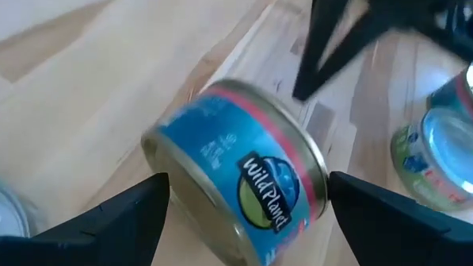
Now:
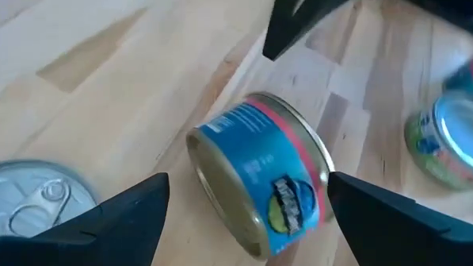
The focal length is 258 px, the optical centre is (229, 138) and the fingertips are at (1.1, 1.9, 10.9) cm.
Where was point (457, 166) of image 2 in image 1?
[446, 186]
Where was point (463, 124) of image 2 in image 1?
[451, 142]
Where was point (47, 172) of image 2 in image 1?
out of view
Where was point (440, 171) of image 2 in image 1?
[428, 192]
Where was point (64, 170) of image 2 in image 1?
out of view
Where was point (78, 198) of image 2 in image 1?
out of view
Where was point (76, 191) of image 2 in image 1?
out of view
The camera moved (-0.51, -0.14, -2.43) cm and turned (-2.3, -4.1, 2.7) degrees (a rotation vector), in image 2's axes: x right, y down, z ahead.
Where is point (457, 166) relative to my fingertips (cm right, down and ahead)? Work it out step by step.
Same point in image 1: (446, 186)
Lens distortion: small
With the camera's turn undone = (446, 186) rotated by (2.3, 4.1, -2.7) degrees = (480, 167)
Disparity in x = 480 − 457 = 23 px
Pixels from centre = 480 − 229 = 251 px
Depth = (focal length × move right − pixels from centre × move ahead) ÷ disparity = (258 × (-0.51) − 251 × (-2.43)) ÷ 23 = (-131.58 − (-609.93)) ÷ 23 = 478.35 ÷ 23 = 20.8 cm
Right of the camera ≈ 18.7 cm
Down from the camera ≈ 2.3 cm
From the fingertips = (right, down, depth) − fingertips = (18.7, 2.3, 20.8) − (1.1, 1.9, 10.9) = (17.6, 0.4, 9.9) cm
Would closing now pinch that exact spot? no
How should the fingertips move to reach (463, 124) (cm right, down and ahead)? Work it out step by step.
Same point in image 1: (451, 142)
Lens distortion: small
With the camera's turn undone = (451, 142) rotated by (2.3, 4.1, -2.7) degrees = (485, 120)
Disparity in x = 485 − 463 = 22 px
Pixels from centre = 485 − 229 = 256 px
Depth = (focal length × move right − pixels from centre × move ahead) ÷ disparity = (258 × (-0.51) − 256 × (-2.43)) ÷ 22 = (-131.58 − (-622.08)) ÷ 22 = 490.5 ÷ 22 = 22.3 cm
Right of the camera ≈ 20.5 cm
Down from the camera ≈ -1.2 cm
From the fingertips = (right, down, depth) − fingertips = (20.5, -1.2, 22.3) − (1.1, 1.9, 10.9) = (19.4, -3.1, 11.4) cm
Would closing now pinch that exact spot? no
